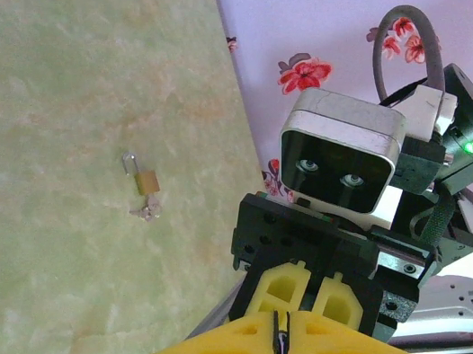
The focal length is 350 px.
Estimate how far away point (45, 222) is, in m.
0.269
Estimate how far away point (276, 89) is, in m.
0.792
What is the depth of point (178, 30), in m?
0.547
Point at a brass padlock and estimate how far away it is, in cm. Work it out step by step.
Pixel: (147, 181)
Edge pixels: (127, 153), (154, 192)
Size in the image = sqrt((154 - 127)^2 + (192 - 153)^2) = 47 px
True size ≈ 5.0 cm
Distance from the camera = focal length * true size / size in the image = 350 * 5.0 / 47 = 37.2 cm
